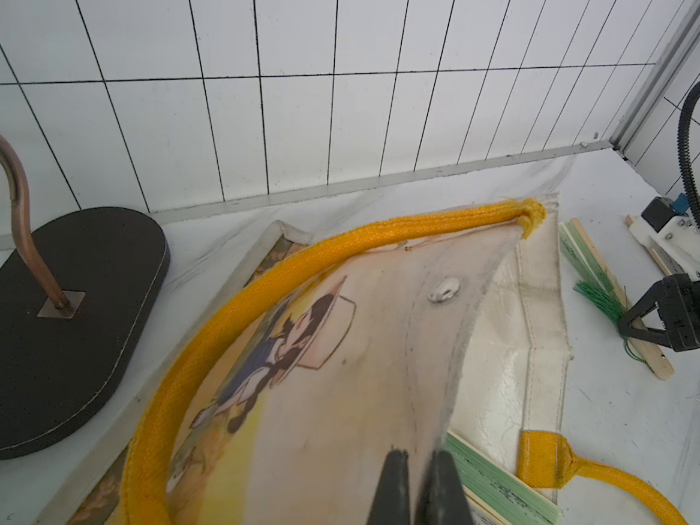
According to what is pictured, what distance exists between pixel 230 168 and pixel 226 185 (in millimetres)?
22

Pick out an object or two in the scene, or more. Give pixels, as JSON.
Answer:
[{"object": "tote bag", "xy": [318, 378]}]

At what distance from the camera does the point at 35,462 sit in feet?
1.062

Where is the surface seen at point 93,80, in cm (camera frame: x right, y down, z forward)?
(-21.2, -14.5, 37.5)

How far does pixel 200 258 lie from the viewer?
17.35 inches

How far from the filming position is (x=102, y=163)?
42.7 centimetres

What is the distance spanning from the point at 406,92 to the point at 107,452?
0.432 meters

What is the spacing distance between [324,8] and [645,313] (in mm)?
435

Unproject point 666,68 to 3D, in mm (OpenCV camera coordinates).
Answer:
(545, -315, 604)

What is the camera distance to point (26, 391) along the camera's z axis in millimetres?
333

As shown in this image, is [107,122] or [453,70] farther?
[453,70]

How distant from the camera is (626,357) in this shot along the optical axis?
0.411 m

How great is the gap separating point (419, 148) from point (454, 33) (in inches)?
5.91

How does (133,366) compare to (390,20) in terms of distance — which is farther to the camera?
(390,20)

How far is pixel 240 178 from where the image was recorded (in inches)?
19.37

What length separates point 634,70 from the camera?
59.8cm

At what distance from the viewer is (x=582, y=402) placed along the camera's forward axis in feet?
1.236

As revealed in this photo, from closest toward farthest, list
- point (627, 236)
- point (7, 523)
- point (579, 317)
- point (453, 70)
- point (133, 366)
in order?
point (7, 523) < point (133, 366) < point (579, 317) < point (453, 70) < point (627, 236)
